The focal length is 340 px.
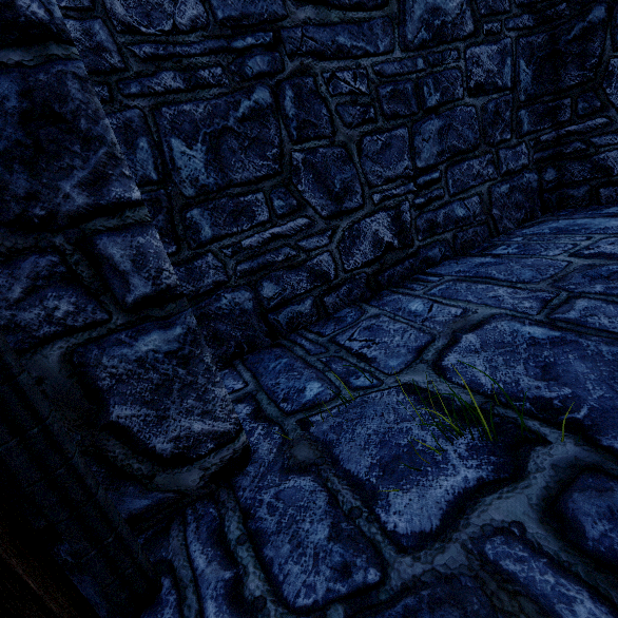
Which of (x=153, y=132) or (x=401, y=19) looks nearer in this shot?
(x=153, y=132)

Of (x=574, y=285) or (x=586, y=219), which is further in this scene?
(x=586, y=219)

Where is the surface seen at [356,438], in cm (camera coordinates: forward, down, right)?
(203, 77, 29)

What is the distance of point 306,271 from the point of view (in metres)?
3.73

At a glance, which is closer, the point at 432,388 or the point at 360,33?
the point at 432,388

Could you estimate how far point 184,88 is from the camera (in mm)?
2908

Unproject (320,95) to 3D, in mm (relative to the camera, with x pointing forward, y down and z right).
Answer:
(3426, -2177, 113)

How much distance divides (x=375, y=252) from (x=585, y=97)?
12.0 ft

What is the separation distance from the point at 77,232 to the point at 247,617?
67.5 inches

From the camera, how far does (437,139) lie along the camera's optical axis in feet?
13.6

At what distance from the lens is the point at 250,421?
2498mm

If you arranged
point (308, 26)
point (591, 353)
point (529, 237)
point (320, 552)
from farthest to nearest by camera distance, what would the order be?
point (529, 237)
point (308, 26)
point (591, 353)
point (320, 552)

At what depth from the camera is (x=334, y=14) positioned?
10.9 ft

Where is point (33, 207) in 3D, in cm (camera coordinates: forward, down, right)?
(138, -42, -113)

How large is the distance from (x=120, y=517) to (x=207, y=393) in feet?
2.10

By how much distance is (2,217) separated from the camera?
134 centimetres

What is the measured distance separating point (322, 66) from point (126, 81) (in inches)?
72.6

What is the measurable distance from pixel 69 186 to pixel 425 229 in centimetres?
388

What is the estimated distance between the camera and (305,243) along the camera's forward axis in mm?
3661

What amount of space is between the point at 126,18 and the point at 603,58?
17.9 feet

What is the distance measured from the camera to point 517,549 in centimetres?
127

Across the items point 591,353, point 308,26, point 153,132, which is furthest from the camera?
point 308,26

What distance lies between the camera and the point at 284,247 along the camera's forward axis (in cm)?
357
